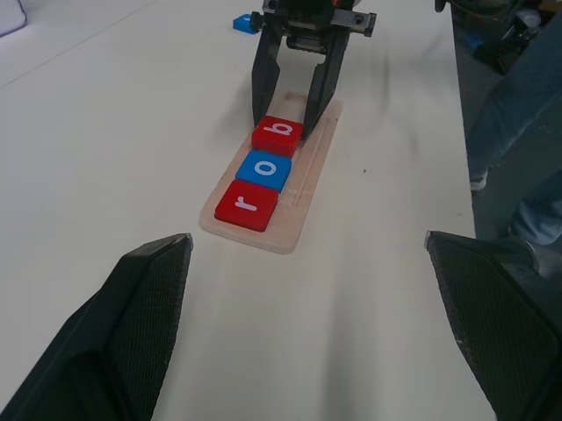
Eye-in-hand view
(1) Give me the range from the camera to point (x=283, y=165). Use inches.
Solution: 9.7
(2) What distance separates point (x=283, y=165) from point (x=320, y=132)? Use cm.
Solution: 6.5
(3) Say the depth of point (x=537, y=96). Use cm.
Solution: 90.2
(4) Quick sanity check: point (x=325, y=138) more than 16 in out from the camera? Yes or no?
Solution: No.
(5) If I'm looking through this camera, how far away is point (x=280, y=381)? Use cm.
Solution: 16.8
